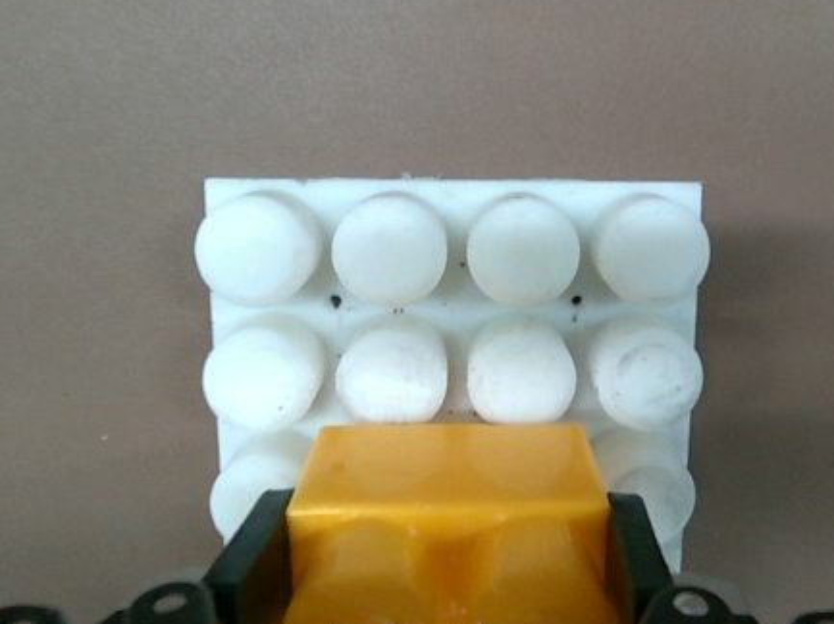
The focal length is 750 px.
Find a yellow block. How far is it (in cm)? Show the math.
Location: (436, 534)
Opposite edges: (292, 561), (604, 558)
Span in the image = sqrt((604 - 292)^2 + (561 - 558)^2) = 312 px
Physical span ≈ 5.9 cm
Depth = focal length * physical span / span in the image = 750 * 5.9 / 312 = 14.2 cm
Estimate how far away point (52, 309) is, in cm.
19.6
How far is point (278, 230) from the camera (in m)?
0.18
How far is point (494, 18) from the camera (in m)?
0.19
